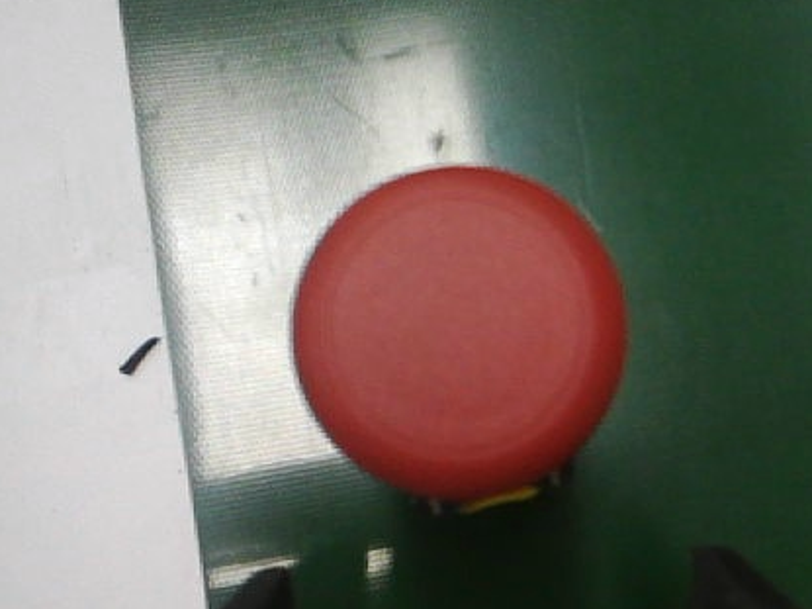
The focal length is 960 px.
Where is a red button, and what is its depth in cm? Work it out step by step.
Pixel: (458, 339)
Edges: (300, 379), (619, 284)
Apparent size = sqrt((619 - 300)^2 + (379 - 284)^2) = 333 px
Real size: about 3.4 cm
Depth = focal length * real size / apparent size = 960 * 3.4 / 333 = 9.8 cm
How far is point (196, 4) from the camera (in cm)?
18.9
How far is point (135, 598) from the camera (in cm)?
24.5
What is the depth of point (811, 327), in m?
0.182
